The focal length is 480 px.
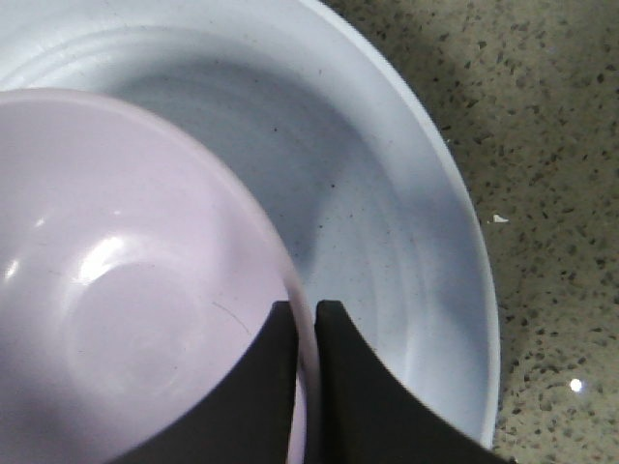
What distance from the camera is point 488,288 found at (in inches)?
4.58

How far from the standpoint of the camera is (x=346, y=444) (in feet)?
0.207

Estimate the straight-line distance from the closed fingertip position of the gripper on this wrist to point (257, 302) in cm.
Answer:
2.1

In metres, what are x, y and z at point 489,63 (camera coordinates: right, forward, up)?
(0.054, 0.146, 0.045)

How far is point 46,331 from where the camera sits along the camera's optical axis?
6.17 inches

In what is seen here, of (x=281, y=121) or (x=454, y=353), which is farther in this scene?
(x=281, y=121)

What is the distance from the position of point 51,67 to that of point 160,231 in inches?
2.67

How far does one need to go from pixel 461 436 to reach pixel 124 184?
0.368 feet

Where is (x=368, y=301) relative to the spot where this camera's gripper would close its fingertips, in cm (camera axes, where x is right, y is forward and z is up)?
(1.7, 2.2, 0.4)

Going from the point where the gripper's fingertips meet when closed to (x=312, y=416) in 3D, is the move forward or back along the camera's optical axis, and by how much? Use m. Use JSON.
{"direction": "back", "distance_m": 0.022}

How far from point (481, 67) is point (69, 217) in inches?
5.29

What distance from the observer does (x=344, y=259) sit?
144 mm

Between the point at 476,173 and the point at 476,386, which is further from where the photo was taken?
the point at 476,173

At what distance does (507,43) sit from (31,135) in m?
0.136

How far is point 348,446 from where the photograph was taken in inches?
2.45

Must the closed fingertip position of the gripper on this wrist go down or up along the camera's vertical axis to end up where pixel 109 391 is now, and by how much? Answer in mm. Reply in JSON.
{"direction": "down", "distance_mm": 27}

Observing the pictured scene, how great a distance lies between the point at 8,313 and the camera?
0.500 feet

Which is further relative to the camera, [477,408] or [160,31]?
[160,31]

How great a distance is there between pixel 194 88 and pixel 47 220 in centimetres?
6.1

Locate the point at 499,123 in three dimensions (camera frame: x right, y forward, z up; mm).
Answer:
(57, 145, 27)

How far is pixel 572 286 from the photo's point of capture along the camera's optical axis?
14.0cm

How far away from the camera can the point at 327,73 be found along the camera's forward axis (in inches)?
5.28

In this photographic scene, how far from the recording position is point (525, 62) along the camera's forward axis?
5.67 inches

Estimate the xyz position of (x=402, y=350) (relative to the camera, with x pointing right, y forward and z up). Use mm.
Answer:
(26, 136, -39)

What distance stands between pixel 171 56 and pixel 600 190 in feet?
0.442
